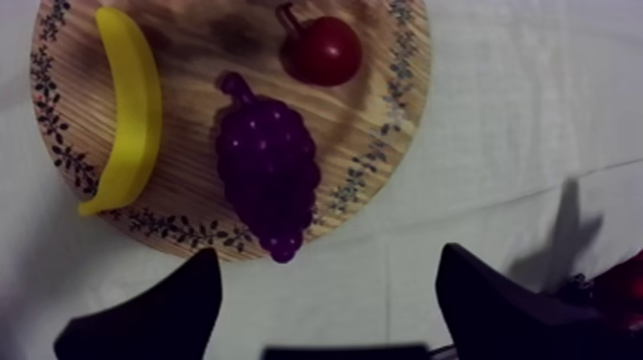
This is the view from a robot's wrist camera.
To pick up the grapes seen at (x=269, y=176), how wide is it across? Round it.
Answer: 3 in
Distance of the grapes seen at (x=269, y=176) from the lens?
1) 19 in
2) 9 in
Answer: 2
